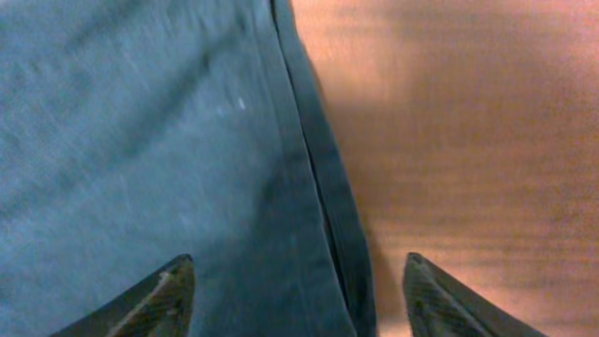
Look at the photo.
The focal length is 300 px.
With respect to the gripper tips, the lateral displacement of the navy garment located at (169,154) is 2.8 in to the left.
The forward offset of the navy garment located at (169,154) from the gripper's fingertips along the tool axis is 3.2 in.
